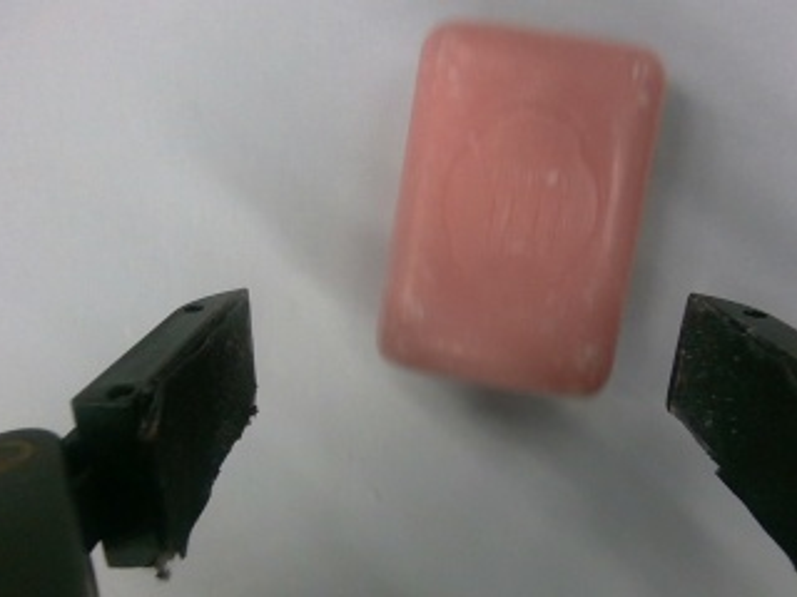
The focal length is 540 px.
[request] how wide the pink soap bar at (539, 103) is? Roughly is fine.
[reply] Approximately 2 in.
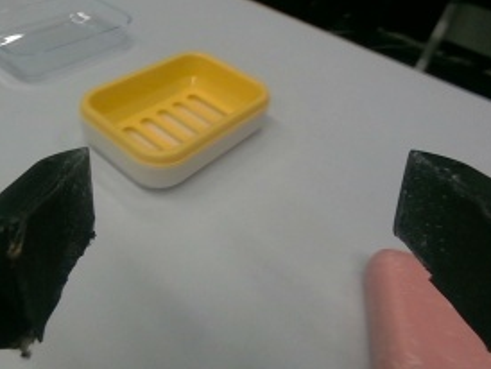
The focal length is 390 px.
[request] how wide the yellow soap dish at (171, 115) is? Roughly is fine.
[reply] Approximately 5 in.
